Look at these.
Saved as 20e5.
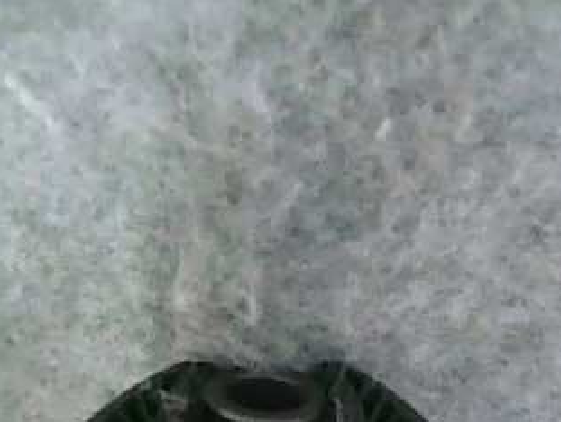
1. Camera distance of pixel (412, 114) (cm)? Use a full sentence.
Pixel (412, 114) sits 10.9 centimetres from the camera.
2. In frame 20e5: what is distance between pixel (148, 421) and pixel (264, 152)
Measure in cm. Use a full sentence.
The real-world distance between pixel (148, 421) and pixel (264, 152) is approximately 4.0 centimetres.
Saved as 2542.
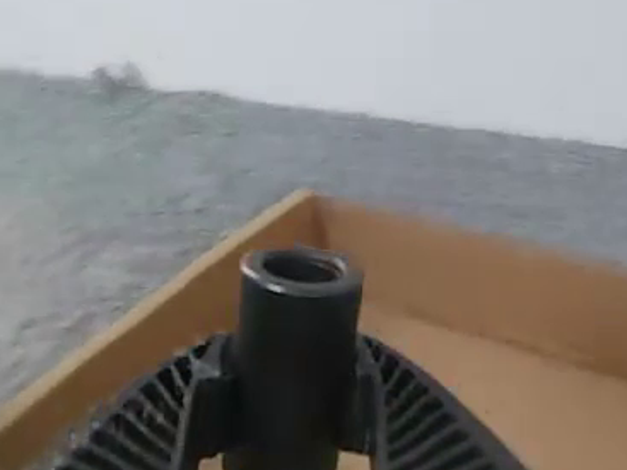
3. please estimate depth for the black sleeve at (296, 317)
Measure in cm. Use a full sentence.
The camera sees the black sleeve at (296, 317) at a depth of 10.7 centimetres.
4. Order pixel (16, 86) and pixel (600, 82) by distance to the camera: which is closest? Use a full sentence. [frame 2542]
Comparing pixel (16, 86) with pixel (600, 82), the nearer to the camera is pixel (600, 82).
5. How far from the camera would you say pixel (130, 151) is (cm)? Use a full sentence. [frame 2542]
The camera is separated from pixel (130, 151) by 41.7 centimetres.
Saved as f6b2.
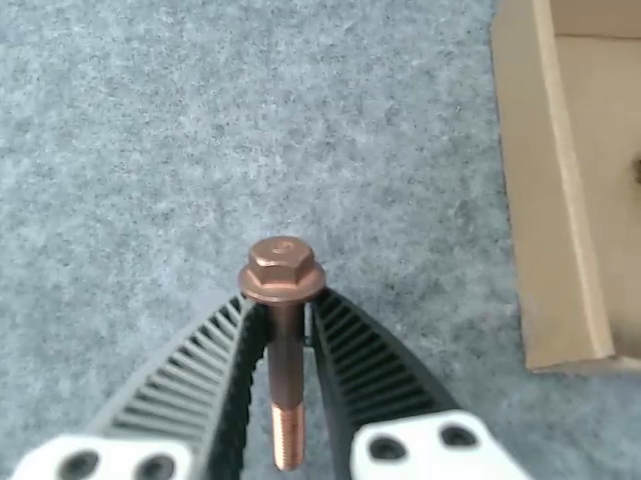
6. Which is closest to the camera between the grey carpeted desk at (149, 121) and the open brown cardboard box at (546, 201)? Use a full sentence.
When the grey carpeted desk at (149, 121) and the open brown cardboard box at (546, 201) are compared by distance to the camera, the closer is the open brown cardboard box.
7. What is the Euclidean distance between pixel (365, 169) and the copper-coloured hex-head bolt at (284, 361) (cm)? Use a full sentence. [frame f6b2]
The copper-coloured hex-head bolt at (284, 361) lies at a distance from pixel (365, 169) of about 8.8 centimetres.
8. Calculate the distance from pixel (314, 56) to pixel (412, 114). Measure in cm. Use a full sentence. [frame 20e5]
The segment joining pixel (314, 56) and pixel (412, 114) has a length of 1.5 centimetres.
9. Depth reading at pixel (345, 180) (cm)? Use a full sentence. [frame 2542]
Pixel (345, 180) is at a depth of 37.3 centimetres.
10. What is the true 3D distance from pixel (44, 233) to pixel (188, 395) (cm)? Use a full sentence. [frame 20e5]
As the crow flies, pixel (44, 233) to pixel (188, 395) is 3.1 centimetres.
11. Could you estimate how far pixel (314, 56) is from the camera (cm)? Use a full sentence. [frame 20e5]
The z-distance from the camera to pixel (314, 56) is 10.8 centimetres.
